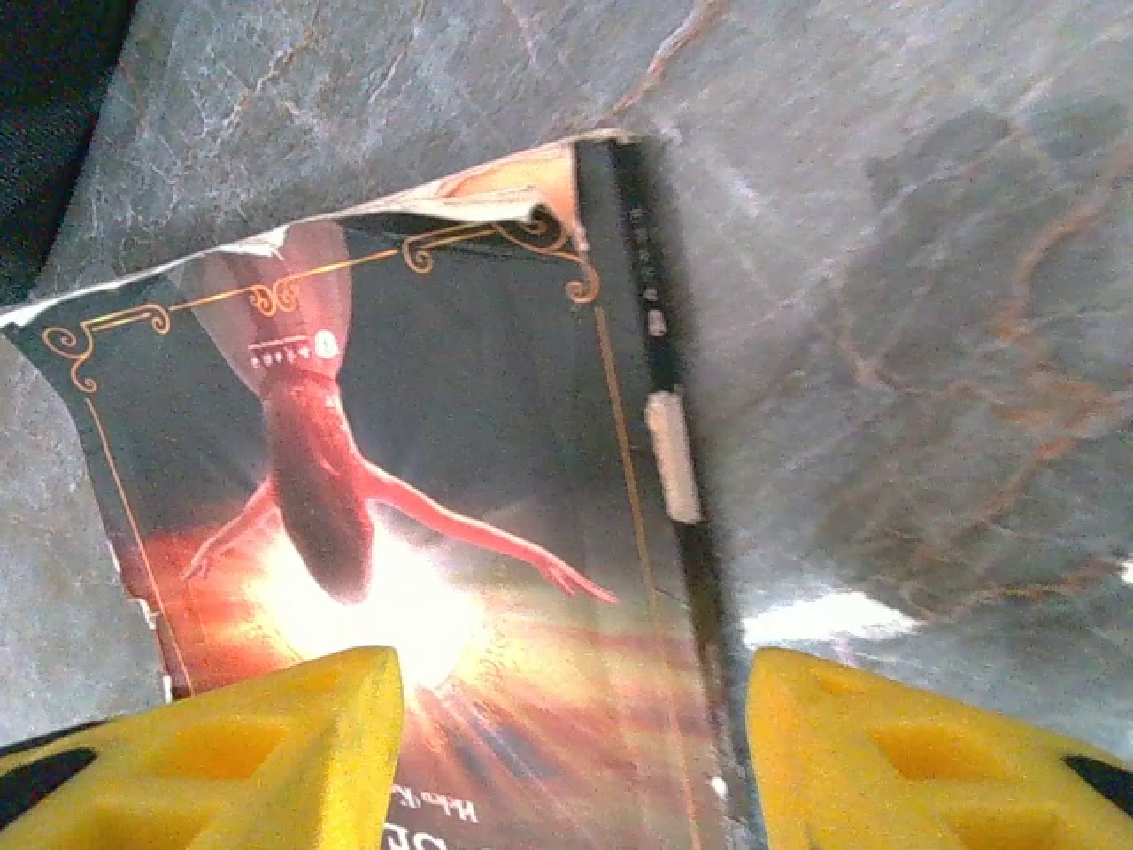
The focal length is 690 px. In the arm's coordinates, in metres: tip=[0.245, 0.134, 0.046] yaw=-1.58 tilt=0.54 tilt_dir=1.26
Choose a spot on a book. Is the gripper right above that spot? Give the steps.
Book: at (408, 443)
Going straight down, the gripper lands at: (644, 601)
Offset right in the picture ≈ -0.046 m
Offset up in the picture ≈ 0.020 m
Picture right, in the arm's axes = (cos(yaw), sin(yaw)) = (cos(-1.58), sin(-1.58)) = (-0.009, -1.000)
Picture up, in the arm's axes = (-sin(yaw), cos(yaw)) = (1.000, -0.009)
Move = offset right × picture right + offset up × picture up = -0.046 × (-0.009, -1.000) + 0.020 × (1.000, -0.009) = (0.020, 0.046) m
New position = tip + move = (0.245, 0.134) + (0.020, 0.046) = (0.265, 0.180) m
Distance to move = √(0.020² + 0.046²) = 0.050 m
Lined up (within 0.02 m)? 0.050 ≥ 0.02, so no
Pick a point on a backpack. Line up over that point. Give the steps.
Backpack: at (45, 107)
Going straight down, the gripper lands at: (644, 601)
Offset right in the picture ≈ -0.139 m
Offset up in the picture ≈ 0.082 m
Picture right, in the arm's axes = (cos(yaw), sin(yaw)) = (cos(-1.58), sin(-1.58)) = (-0.009, -1.000)
Picture up, in the arm's axes = (-sin(yaw), cos(yaw)) = (1.000, -0.009)
Move = offset right × picture right + offset up × picture up = -0.139 × (-0.009, -1.000) + 0.082 × (1.000, -0.009) = (0.083, 0.138) m
New position = tip + move = (0.245, 0.134) + (0.083, 0.138) = (0.328, 0.272) m
Distance to move = √(0.083² + 0.138²) = 0.161 m
Lined up before the move (within 0.02 m)? 0.161 ≥ 0.02, so no
